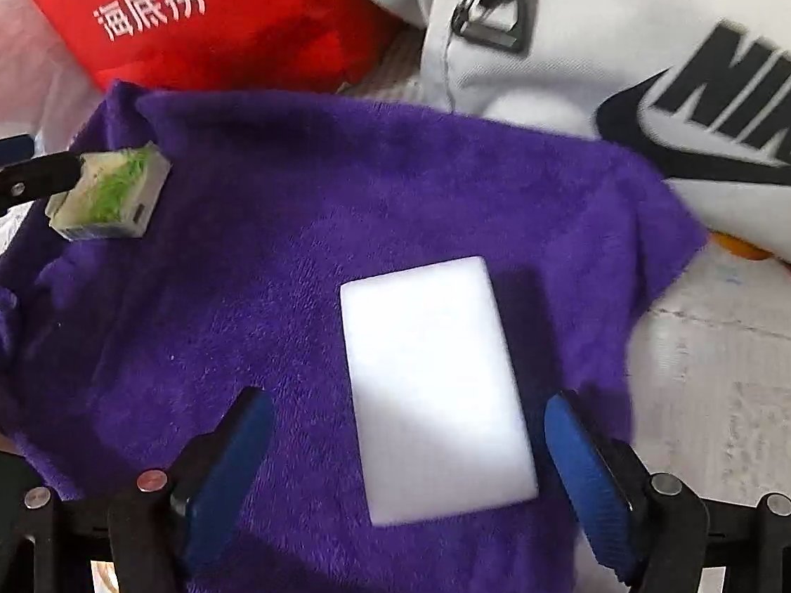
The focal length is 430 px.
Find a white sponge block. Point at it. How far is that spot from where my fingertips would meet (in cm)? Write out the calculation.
Where the fingertips would meet: pixel (413, 399), depth ≈ 12.9 cm
White sponge block: pixel (436, 386), depth ≈ 12.7 cm
Forward = object depth - fingertip depth = 12.7 - 12.9 = -0.2 cm
Right of the fingertips ≈ 0.7 cm
Down from the fingertips ≈ -0.5 cm
Straight-line distance = √(forward² + right² + down²) = √((-0.2)² + 0.7² + (-0.5)²) = 0.9 cm
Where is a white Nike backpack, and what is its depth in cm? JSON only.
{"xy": [716, 35], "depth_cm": 10.0}
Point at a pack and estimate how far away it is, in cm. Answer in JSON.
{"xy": [113, 193], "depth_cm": 19.8}
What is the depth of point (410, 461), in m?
0.119
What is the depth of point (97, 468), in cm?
15.3
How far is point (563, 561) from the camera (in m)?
0.105
